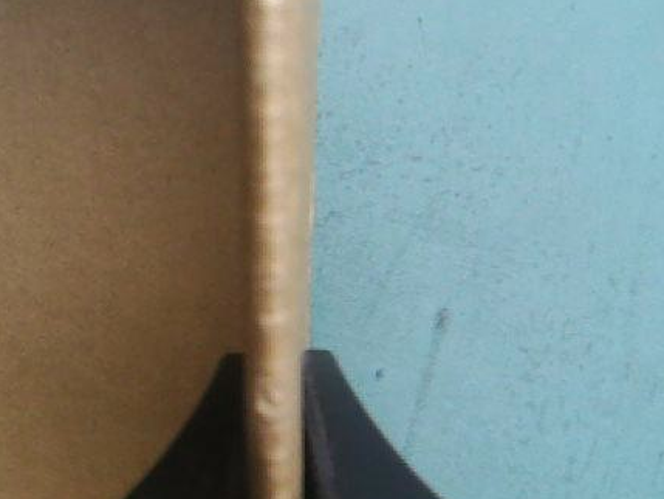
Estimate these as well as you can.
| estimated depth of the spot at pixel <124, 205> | 6.3 inches |
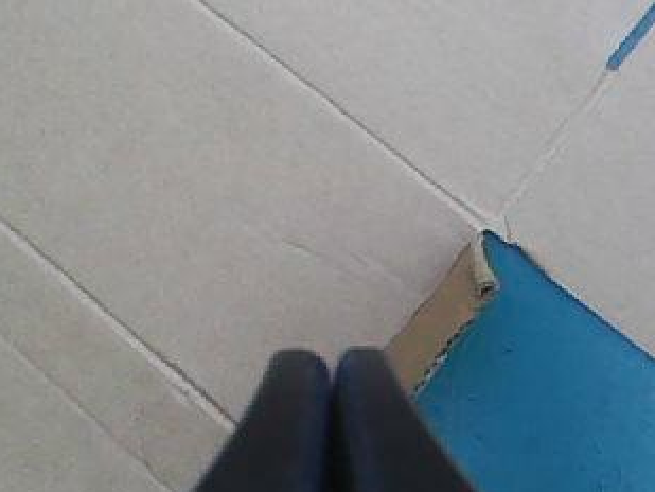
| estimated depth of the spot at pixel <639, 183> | 12.4 inches |
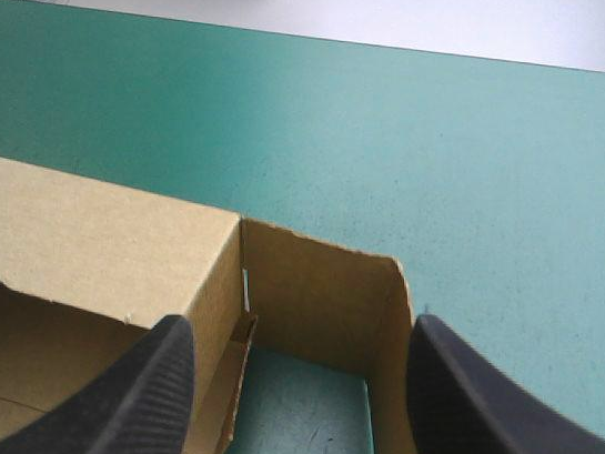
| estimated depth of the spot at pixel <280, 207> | 22.4 inches |
